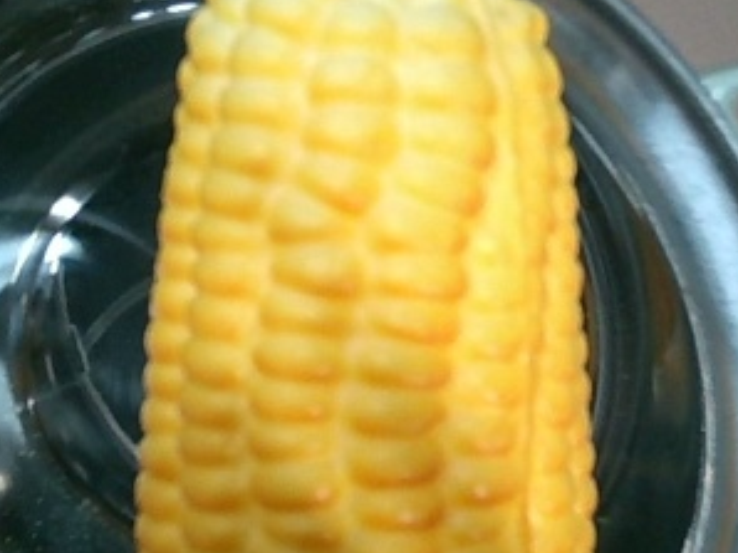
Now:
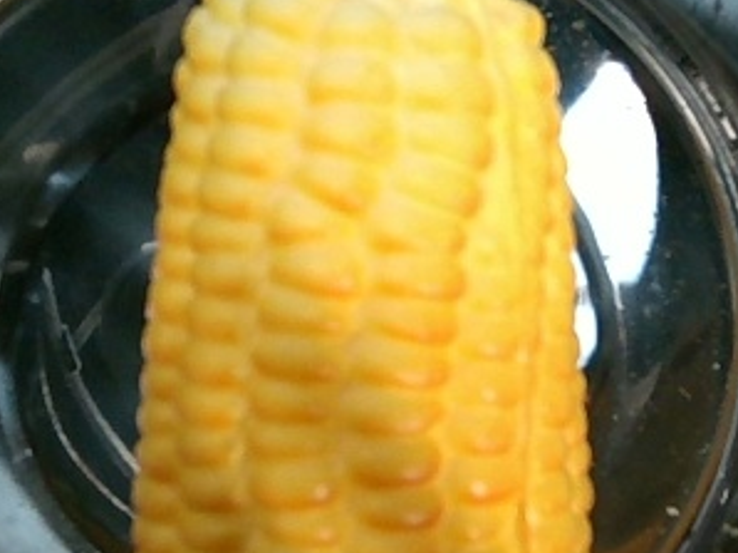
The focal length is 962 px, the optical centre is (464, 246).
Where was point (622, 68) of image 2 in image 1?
hidden
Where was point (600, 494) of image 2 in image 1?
hidden
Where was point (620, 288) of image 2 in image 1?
hidden
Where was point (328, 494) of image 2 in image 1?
moved
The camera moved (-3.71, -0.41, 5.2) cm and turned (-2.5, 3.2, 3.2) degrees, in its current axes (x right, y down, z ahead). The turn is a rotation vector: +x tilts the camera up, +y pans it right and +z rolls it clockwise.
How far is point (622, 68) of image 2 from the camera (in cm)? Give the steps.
Same point in image 1: hidden, so can't triangulate
Depth ≈ 18.0 cm
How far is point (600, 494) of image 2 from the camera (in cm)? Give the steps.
Same point in image 1: hidden, so can't triangulate
Depth ≈ 21.4 cm
